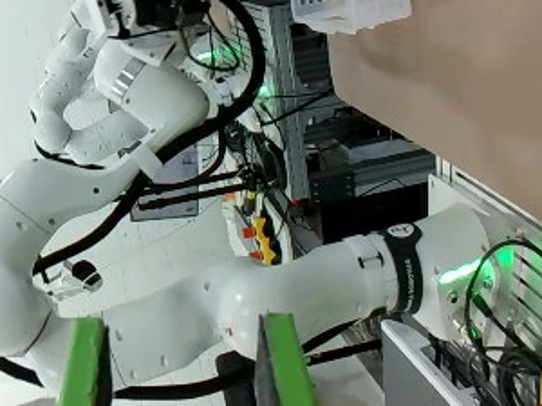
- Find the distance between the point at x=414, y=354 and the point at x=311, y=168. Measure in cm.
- It's about 109.4 centimeters.
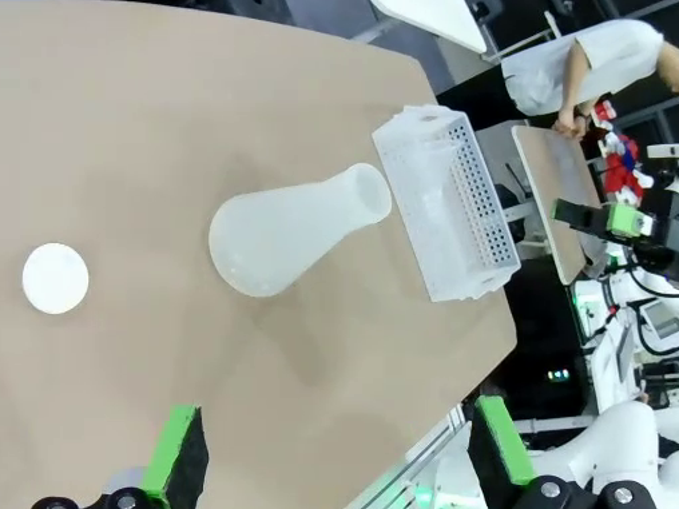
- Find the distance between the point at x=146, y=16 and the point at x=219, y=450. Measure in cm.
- It's about 45.0 centimeters.
